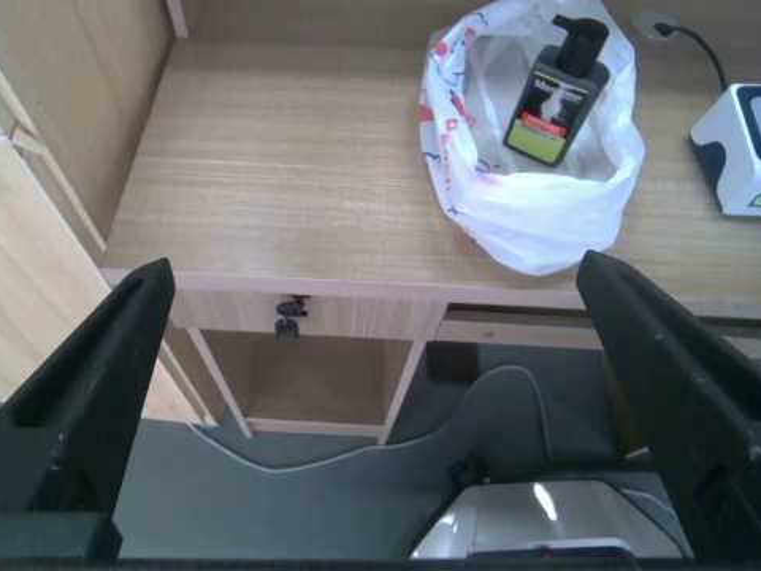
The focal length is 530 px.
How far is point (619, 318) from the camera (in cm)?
11.4
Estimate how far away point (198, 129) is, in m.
0.542
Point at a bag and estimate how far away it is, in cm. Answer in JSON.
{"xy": [538, 213], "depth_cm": 40.7}
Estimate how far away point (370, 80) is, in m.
0.586
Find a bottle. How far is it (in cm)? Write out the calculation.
Location: (566, 81)
Opposite edges: (529, 74), (593, 102)
Size in pixels = √((593 − 529)² + (102 − 74)²) = 70 px
True size ≈ 6.0 cm
Depth = focal length × true size / size in pixels = 530 × 6.0 / 70 = 45.4 cm
